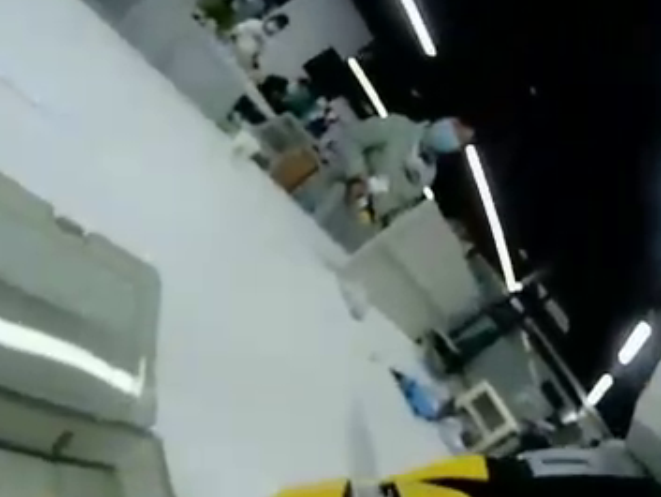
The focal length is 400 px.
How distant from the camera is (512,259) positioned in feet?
15.780

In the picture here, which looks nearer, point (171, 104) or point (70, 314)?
point (70, 314)

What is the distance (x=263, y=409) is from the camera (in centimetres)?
40.4

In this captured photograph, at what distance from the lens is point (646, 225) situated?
259.2cm

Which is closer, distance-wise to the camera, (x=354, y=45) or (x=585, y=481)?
(x=585, y=481)

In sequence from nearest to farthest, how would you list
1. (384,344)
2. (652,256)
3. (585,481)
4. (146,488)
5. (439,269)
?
(585,481)
(146,488)
(384,344)
(439,269)
(652,256)

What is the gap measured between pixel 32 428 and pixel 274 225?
82.7 centimetres

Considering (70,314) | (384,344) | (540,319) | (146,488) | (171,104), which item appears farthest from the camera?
(540,319)

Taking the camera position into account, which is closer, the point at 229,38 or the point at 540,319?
the point at 229,38

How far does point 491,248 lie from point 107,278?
5.104m

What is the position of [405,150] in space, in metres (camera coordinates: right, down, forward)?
(0.321, -0.435, 1.704)

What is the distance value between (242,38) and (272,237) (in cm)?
359.2

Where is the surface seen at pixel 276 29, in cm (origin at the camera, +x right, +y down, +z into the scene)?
(-63.8, -245.9, 394.3)

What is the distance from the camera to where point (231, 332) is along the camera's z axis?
1.516 feet

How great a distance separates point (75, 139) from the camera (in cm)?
40.7

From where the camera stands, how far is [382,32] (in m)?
4.727

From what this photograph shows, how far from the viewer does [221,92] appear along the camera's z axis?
43.94 inches

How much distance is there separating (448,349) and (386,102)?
3.871 meters

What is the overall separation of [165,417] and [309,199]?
1437 millimetres

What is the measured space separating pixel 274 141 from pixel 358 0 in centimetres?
306.9

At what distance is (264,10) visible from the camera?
4.270m

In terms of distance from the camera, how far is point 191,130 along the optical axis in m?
0.882

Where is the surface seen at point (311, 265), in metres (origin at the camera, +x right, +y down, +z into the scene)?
(-0.048, 0.043, 1.034)
